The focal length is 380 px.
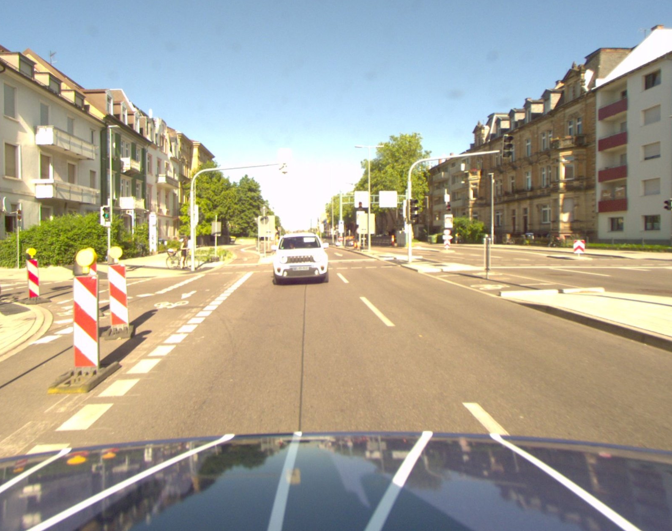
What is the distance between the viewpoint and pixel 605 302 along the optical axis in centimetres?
905

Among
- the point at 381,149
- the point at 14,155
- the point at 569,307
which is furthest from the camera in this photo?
the point at 381,149

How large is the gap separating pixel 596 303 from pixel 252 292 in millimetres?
8624

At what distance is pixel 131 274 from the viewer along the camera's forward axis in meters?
18.0

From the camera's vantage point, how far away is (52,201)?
2432 cm

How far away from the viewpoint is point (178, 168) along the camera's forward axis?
5211 centimetres

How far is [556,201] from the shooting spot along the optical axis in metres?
40.0

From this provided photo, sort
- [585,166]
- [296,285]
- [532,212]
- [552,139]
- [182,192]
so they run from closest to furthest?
[296,285], [585,166], [552,139], [532,212], [182,192]

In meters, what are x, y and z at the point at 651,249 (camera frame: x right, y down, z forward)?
(21.54, -1.22, 28.98)

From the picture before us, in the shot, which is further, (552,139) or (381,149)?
(381,149)

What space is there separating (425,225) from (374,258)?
185 ft

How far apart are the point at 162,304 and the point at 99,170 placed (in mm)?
27164

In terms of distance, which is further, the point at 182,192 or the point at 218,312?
the point at 182,192

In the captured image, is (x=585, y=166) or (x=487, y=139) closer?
(x=585, y=166)

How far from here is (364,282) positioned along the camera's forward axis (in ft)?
44.6

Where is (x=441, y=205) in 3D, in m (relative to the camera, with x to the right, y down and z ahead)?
(18.30, -10.83, 70.54)

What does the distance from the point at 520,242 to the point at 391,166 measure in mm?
30334

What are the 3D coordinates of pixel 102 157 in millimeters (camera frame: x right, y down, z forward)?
(-20189, -9293, 30666)

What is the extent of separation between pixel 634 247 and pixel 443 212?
4391 cm

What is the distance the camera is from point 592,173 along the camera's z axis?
123ft

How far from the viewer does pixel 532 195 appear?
153 feet

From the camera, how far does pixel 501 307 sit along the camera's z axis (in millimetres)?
9113

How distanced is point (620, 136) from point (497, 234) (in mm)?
18557
